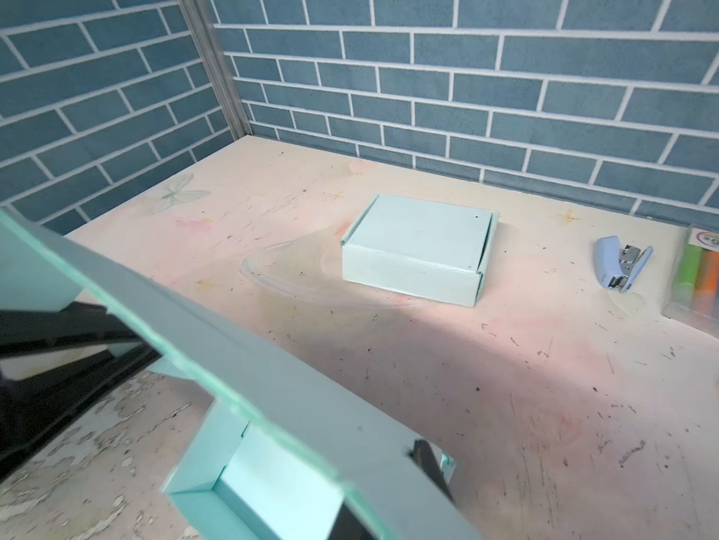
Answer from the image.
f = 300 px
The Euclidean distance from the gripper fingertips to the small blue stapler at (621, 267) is 13.1 inches.
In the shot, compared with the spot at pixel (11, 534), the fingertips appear higher.
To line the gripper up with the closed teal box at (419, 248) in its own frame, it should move 1.3 inches to the right and 1.1 inches down.
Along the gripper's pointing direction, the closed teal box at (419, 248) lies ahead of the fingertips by 9.4 inches.
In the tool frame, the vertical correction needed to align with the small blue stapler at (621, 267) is 1.6 inches down.
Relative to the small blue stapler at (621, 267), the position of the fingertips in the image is lower.
